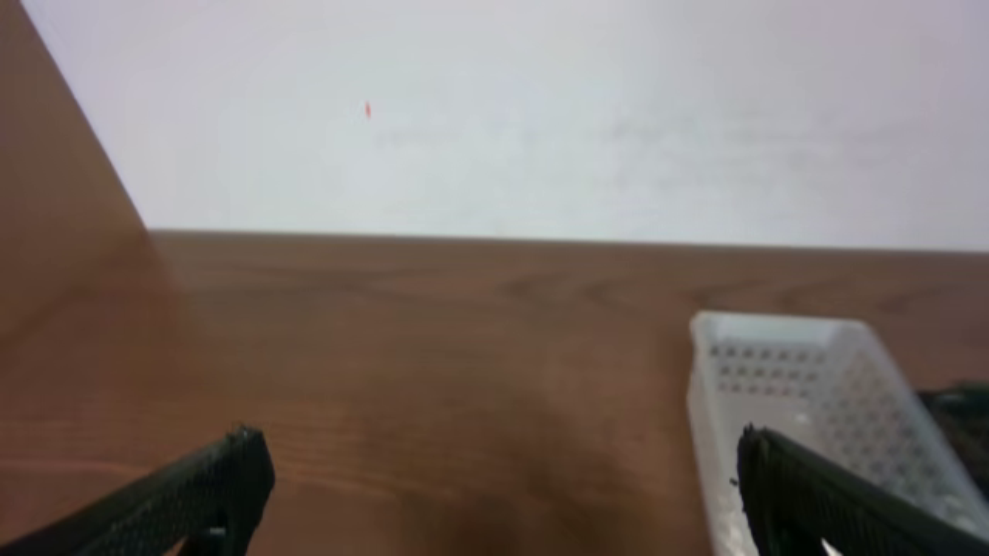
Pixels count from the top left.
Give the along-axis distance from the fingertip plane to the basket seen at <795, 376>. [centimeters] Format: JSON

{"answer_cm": 25.6}

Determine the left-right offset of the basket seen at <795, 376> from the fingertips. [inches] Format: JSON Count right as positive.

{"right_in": 9.4}

